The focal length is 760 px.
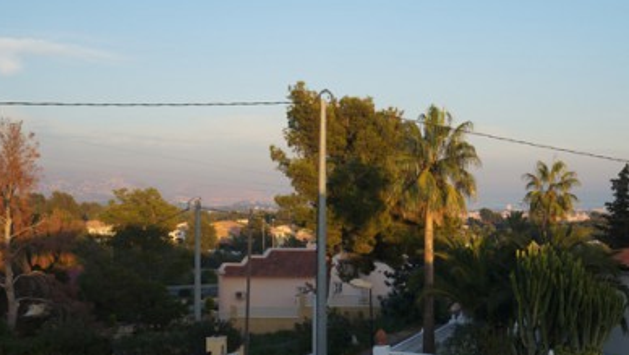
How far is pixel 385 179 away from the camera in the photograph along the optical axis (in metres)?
28.9

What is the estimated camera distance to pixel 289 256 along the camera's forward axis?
47.6 meters

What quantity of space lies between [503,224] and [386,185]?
6.04m

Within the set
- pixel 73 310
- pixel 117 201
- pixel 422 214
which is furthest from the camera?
pixel 117 201

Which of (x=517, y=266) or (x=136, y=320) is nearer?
(x=517, y=266)

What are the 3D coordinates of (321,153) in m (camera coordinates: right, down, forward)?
(0.21, -0.61, 19.22)

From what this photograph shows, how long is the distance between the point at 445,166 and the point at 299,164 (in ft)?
28.8

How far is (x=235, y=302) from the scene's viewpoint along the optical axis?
46.7 metres

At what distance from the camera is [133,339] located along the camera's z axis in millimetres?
28624

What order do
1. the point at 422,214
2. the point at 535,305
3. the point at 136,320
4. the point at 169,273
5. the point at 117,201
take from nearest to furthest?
the point at 535,305 → the point at 422,214 → the point at 136,320 → the point at 169,273 → the point at 117,201

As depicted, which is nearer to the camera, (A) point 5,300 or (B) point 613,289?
(B) point 613,289

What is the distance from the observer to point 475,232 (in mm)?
23290

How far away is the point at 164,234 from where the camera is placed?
2590 inches

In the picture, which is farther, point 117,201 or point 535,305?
point 117,201

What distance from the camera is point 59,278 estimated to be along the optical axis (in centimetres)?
3070

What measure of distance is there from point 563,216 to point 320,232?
23746mm

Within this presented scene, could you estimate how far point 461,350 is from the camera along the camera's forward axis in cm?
1831

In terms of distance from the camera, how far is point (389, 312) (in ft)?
115

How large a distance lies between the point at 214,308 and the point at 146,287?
59.1ft

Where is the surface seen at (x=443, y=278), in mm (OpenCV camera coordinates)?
(3943, 3075, 22961)

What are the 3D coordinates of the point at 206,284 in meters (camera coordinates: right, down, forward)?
(-9.78, 9.89, 72.39)

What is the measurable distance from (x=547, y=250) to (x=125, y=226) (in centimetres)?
5065

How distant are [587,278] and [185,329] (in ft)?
53.9
